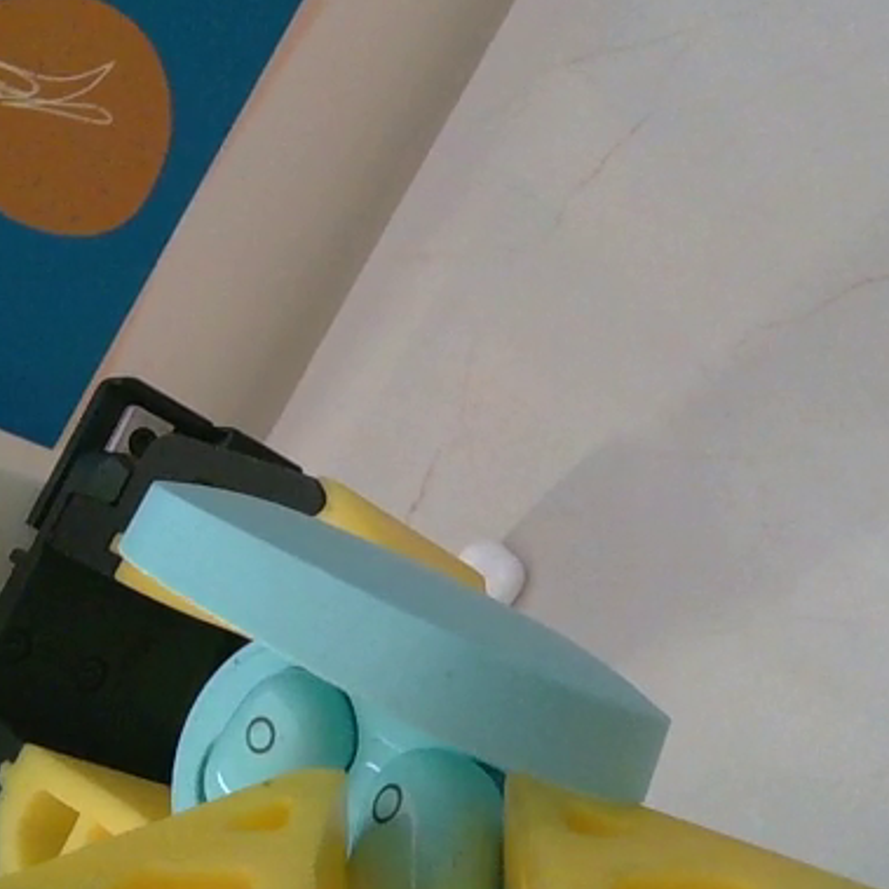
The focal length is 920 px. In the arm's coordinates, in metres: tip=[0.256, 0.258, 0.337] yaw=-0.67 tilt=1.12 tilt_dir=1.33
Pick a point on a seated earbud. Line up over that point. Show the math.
Seated earbud: at (268, 742)
Going straight down, the gripper lands at: (428, 813)
Gap right in the picture: about -0.019 m
Gap up in the picture: about 0.009 m
Picture right, in the arm's axes = (cos(yaw), sin(yaw)) = (cos(-0.67), sin(-0.67)) = (0.784, -0.621)
Picture up, in the arm's axes = (-sin(yaw), cos(yaw)) = (0.621, 0.784)
Move = gap right * picture right + gap up * picture up = -0.019 * (0.784, -0.621) + 0.009 * (0.621, 0.784) = (-0.009, 0.019) m
New position = tip + move = (0.256, 0.258) + (-0.009, 0.019) = (0.247, 0.277) m
Distance to move = sqrt((-0.009)^2 + 0.019^2) = 0.021 m
Lined up to begin with (within 0.02 m)? 0.021 >= 0.02, so no
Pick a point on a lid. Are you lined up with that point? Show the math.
Lid: at (397, 648)
Going straight down, the gripper lands at: (428, 813)
Gap right in the picture: about 0.012 m (as if seen from straight overhead; perspective puts the point's pixel left of the landing spot)
Gap up in the picture: about 0.011 m
Picture right, in the arm's axes = (cos(yaw), sin(yaw)) = (cos(-0.67), sin(-0.67)) = (0.784, -0.621)
Picture up, in the arm's axes = (-sin(yaw), cos(yaw)) = (0.621, 0.784)
Move = gap right * picture right + gap up * picture up = 0.012 * (0.784, -0.621) + 0.011 * (0.621, 0.784) = (0.016, 0.001) m
New position = tip + move = (0.256, 0.258) + (0.016, 0.001) = (0.272, 0.259) m
Distance to move = sqrt(0.016^2 + 0.001^2) = 0.016 m
Lined up (within 0.02 m)? 0.016 < 0.02, so yes
